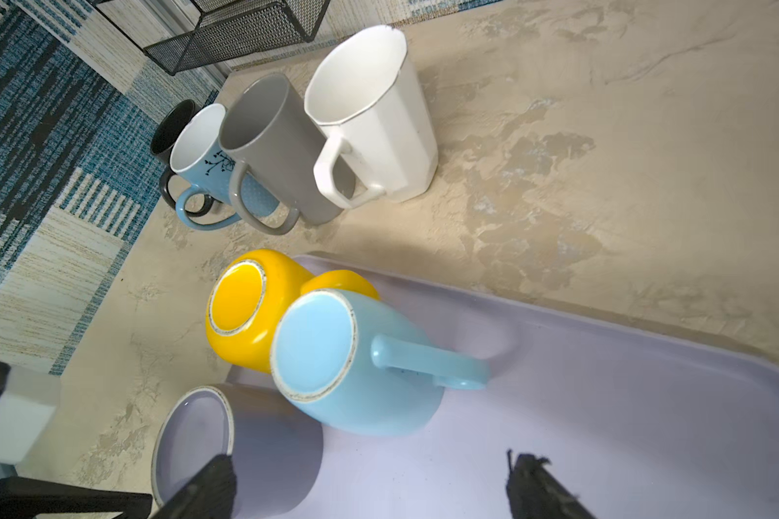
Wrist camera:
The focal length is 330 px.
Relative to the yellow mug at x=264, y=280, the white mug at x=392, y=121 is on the right in the image.
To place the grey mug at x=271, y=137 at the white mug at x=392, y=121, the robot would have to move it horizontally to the right in the image.
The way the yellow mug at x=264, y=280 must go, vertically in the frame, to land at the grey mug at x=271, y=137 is up.
